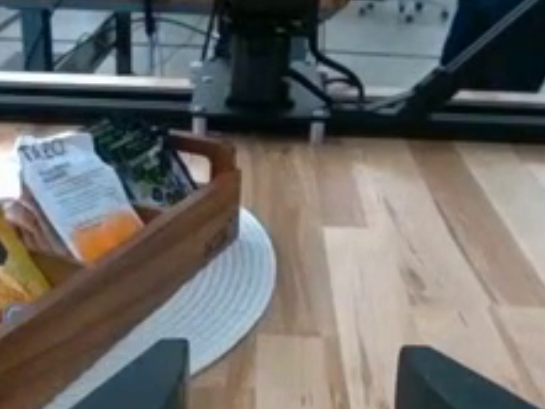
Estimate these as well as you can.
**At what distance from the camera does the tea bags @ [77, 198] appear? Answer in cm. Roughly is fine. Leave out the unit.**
41

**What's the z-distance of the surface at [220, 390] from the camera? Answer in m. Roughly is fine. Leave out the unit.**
0.38

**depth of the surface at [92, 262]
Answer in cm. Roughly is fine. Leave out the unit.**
39

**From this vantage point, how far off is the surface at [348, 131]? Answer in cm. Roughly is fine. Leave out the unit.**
78

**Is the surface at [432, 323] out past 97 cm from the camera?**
no

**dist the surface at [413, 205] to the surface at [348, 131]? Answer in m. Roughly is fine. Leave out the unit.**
0.19

